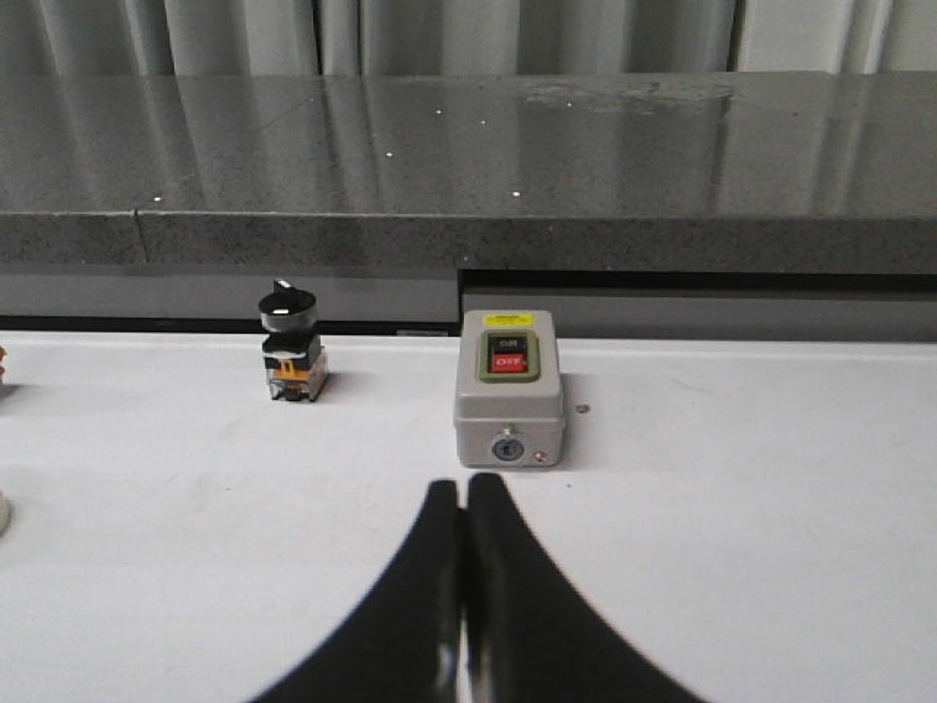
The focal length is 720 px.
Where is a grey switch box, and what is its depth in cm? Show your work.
Pixel: (508, 418)
Opposite edges: (456, 389), (561, 389)
Span in the image = 561 - 456 = 105 px
Physical span: about 5.5 cm
Depth = focal length * physical span / span in the image = 720 * 5.5 / 105 = 37.7 cm
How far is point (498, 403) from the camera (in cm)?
37.2
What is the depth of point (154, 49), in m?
1.049
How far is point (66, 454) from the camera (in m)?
0.415
